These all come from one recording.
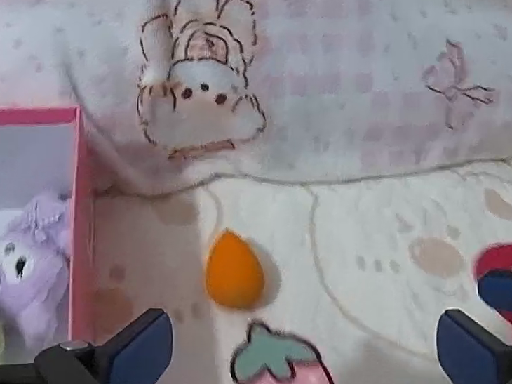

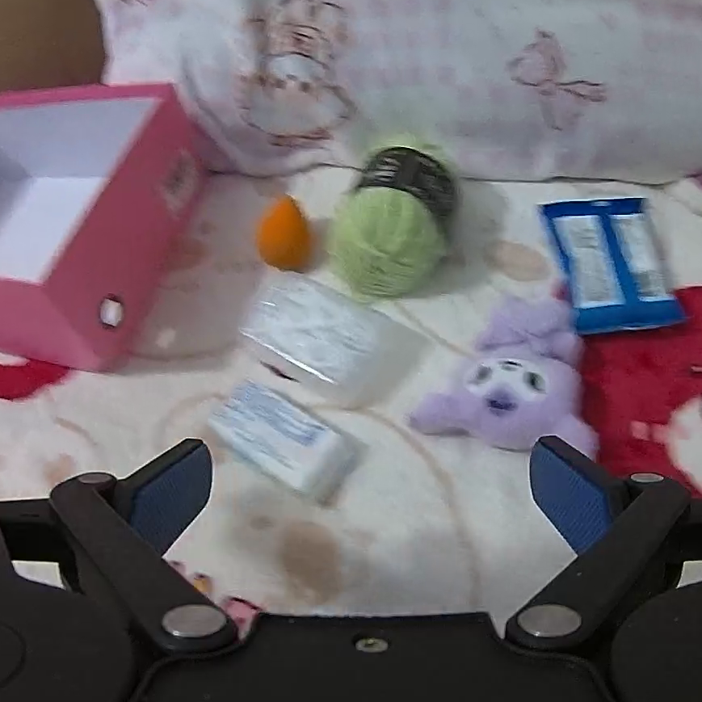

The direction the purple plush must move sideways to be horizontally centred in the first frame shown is right.
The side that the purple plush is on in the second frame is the right.
